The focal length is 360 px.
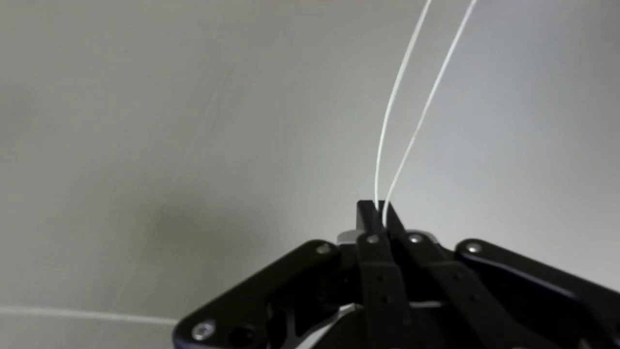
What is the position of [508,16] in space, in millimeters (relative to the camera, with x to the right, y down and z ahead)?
(275, -225, 500)

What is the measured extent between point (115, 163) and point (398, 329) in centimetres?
39.5

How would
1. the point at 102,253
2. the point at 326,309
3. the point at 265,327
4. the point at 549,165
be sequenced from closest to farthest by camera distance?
the point at 265,327, the point at 326,309, the point at 102,253, the point at 549,165

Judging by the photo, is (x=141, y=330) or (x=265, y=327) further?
(x=141, y=330)

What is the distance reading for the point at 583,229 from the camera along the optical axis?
44.2 centimetres

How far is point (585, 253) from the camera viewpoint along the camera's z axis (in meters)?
0.44

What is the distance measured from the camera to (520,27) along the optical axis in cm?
49.5

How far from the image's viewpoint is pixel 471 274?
0.10 meters

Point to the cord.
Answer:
(405, 61)

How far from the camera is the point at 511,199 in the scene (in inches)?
17.81

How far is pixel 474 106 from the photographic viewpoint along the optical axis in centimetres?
47.6

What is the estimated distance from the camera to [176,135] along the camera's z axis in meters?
0.44

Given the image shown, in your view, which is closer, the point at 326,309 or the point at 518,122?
the point at 326,309

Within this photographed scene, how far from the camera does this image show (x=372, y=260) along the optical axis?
0.363 feet

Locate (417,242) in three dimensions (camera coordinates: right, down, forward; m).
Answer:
(0.037, 0.023, 0.126)

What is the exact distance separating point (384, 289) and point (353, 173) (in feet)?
1.25

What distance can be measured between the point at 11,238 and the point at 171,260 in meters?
0.16

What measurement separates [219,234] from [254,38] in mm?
282
